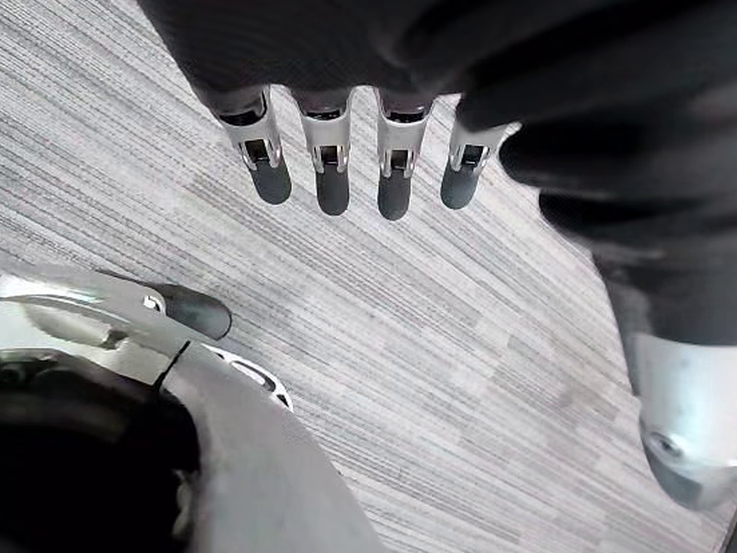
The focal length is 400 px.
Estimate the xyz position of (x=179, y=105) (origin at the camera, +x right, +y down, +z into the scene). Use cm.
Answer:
(-24.0, -21.7, 54.3)

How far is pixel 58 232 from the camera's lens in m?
0.507

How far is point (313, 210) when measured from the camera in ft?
1.971

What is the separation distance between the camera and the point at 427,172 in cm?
65.1

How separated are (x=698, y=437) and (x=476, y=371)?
62.1 cm

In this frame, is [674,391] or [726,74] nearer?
[726,74]

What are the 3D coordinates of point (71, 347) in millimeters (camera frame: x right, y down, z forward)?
(-126, 31, 174)

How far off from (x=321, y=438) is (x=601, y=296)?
59.1 cm

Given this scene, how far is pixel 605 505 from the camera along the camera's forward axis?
786mm

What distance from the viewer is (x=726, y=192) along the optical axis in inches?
2.18

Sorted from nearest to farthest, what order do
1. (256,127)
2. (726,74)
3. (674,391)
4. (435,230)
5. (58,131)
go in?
(726,74) → (674,391) → (256,127) → (58,131) → (435,230)

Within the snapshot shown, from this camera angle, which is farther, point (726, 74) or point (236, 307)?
point (236, 307)

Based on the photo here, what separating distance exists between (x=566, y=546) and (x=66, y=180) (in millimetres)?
1024

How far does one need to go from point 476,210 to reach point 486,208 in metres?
0.018

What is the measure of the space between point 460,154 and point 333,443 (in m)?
0.565

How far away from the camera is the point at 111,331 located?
0.651 ft

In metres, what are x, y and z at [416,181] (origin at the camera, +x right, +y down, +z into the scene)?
(0.076, -0.147, 0.646)

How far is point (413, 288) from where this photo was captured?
650 millimetres

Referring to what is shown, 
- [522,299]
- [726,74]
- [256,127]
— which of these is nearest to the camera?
[726,74]

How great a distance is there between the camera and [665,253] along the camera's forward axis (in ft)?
0.214

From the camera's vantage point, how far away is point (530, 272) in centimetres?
71.8

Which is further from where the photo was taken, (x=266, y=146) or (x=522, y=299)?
(x=522, y=299)

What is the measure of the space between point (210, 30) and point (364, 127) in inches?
22.42
